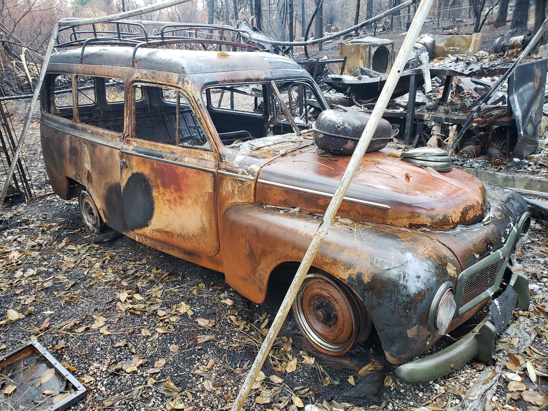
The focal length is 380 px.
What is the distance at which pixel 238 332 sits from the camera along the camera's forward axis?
288cm

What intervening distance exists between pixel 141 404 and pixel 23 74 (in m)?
13.1

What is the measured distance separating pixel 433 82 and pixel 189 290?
27.2 feet

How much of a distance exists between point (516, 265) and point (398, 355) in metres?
1.30

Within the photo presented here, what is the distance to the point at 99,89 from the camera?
4324 millimetres

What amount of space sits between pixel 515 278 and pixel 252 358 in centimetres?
188

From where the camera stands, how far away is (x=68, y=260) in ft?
13.0

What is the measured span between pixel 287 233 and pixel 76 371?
168 centimetres

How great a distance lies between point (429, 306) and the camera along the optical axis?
2.02 meters

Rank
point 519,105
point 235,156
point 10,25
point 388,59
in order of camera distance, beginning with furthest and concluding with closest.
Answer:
point 10,25
point 388,59
point 519,105
point 235,156

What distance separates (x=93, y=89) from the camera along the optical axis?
4566 mm

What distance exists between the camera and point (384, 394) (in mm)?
2281

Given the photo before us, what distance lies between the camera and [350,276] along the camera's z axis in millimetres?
2131

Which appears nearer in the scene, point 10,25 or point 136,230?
point 136,230

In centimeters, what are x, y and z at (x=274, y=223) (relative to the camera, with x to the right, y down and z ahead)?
(0, 12, 253)

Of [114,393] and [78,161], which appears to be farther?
[78,161]

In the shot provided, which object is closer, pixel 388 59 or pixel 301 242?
pixel 301 242

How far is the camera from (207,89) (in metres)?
3.73

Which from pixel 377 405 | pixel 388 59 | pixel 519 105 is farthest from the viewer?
pixel 388 59

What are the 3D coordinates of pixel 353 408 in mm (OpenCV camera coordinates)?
(453, 1159, 2191)

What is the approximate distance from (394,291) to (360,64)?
11016mm

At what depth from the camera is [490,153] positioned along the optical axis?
6.51 m

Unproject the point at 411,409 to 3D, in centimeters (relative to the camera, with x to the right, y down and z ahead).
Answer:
(78, 115, 217)
